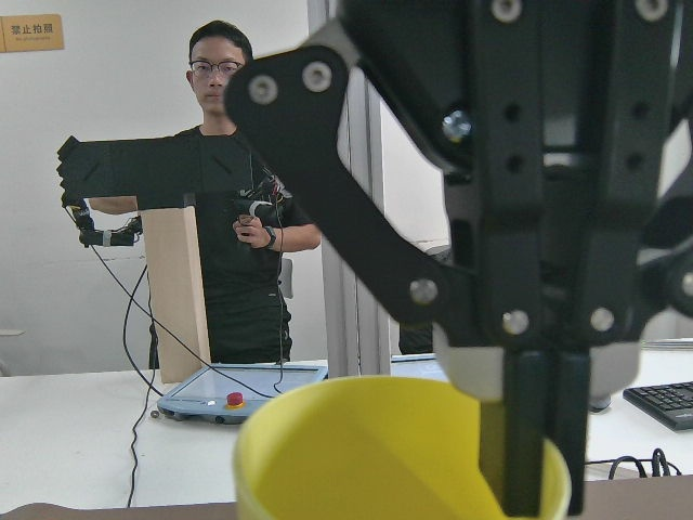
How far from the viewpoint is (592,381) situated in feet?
0.392

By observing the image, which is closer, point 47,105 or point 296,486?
point 296,486

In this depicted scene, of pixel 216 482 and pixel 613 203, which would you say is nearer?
pixel 613 203

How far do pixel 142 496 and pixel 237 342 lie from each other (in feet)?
2.445

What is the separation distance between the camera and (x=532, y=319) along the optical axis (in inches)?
4.40

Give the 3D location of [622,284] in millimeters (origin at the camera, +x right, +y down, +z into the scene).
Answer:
(61, 5, 112)

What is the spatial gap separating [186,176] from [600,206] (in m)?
1.072

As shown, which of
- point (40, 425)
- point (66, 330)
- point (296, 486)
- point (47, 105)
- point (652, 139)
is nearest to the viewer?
point (652, 139)

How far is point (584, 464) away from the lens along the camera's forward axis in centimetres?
12.3

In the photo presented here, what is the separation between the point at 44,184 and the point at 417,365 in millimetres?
2088

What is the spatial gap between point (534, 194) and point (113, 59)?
2.576 metres

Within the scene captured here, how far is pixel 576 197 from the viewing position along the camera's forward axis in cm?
11.1

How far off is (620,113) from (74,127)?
2632 mm

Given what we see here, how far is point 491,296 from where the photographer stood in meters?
0.111

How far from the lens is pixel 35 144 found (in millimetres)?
2315

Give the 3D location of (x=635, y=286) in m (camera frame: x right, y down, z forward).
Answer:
(0.068, 0.006, 0.118)

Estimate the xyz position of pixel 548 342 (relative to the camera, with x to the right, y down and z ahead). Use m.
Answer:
(0.047, 0.019, 0.118)

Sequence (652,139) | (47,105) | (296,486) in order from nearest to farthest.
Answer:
1. (652,139)
2. (296,486)
3. (47,105)

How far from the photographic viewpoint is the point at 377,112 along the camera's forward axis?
18.28 inches

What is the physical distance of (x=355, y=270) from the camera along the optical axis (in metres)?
0.115

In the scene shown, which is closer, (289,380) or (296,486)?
(296,486)

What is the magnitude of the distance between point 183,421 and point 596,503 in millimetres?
728

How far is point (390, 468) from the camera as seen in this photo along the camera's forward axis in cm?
15.2
